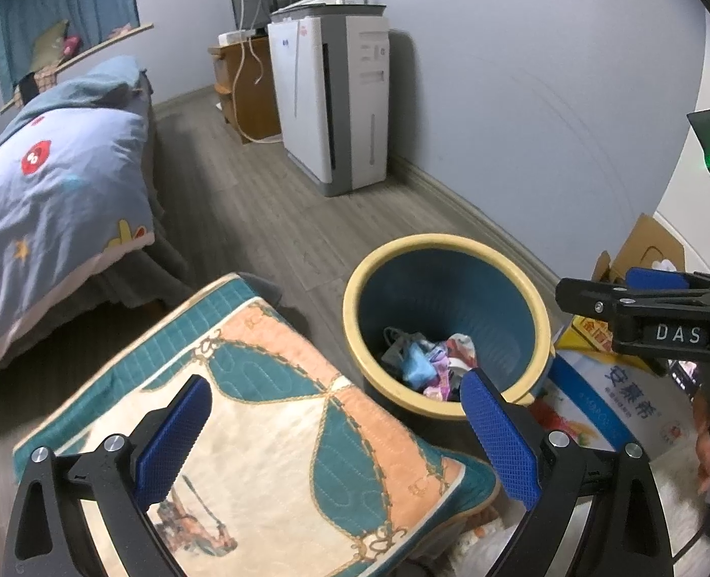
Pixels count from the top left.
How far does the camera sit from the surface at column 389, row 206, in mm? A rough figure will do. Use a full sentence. Relative to the camera, the surface at column 389, row 206 sits at a depth of 923 millimetres.
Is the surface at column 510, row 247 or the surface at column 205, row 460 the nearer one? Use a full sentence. The nearer to the camera, of the surface at column 510, row 247 and the surface at column 205, row 460, is the surface at column 205, row 460.
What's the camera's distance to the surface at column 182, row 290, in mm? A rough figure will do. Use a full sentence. The scene depth at the surface at column 182, row 290 is 620 millimetres.
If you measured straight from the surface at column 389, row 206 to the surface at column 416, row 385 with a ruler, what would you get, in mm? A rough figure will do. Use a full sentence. The distance of the surface at column 389, row 206 from the surface at column 416, row 385 is about 621 millimetres.
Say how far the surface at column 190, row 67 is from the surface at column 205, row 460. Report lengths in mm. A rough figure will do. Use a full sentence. The distance separating the surface at column 190, row 67 and the surface at column 205, row 460 is roughly 3059 millimetres.
